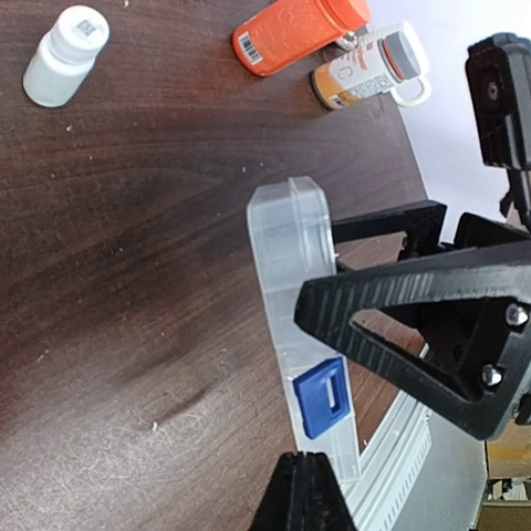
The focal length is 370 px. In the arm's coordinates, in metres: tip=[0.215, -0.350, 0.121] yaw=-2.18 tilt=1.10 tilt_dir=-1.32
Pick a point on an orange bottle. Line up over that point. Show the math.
Orange bottle: pixel (291, 28)
Spot straight below the gripper: (122, 427)
Offset right in the image ≈ 0.045 m
Offset up in the image ≈ 0.275 m
Image right, in the arm's axes = (cos(yaw), sin(yaw)) = (cos(-2.18), sin(-2.18)) = (-0.572, -0.820)
Image up, in the arm's axes = (-sin(yaw), cos(yaw)) = (0.820, -0.572)
Move = offset right × image right + offset up × image up = 0.045 × (-0.572, -0.820) + 0.275 × (0.820, -0.572) = (0.200, -0.194) m
New position = tip + move = (0.215, -0.350) + (0.200, -0.194) = (0.415, -0.544) m
Length of the move = √(0.200² + (-0.194)²) = 0.279 m
Lined up before the move (within 0.02 m)? 0.279 ≥ 0.02, so no
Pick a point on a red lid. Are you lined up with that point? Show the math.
Red lid: pixel (352, 13)
Spot straight below the gripper: (122, 427)
Offset right in the image ≈ 0.058 m
Offset up in the image ≈ 0.271 m
Image right, in the arm's axes = (cos(yaw), sin(yaw)) = (cos(-2.18), sin(-2.18)) = (-0.572, -0.820)
Image up, in the arm's axes = (-sin(yaw), cos(yaw)) = (0.820, -0.572)
Move = offset right × image right + offset up × image up = 0.058 × (-0.572, -0.820) + 0.271 × (0.820, -0.572) = (0.189, -0.203) m
New position = tip + move = (0.215, -0.350) + (0.189, -0.203) = (0.404, -0.553) m
Length of the move = √(0.189² + (-0.203)²) = 0.277 m
Lined up (within 0.02 m)? 0.277 ≥ 0.02, so no
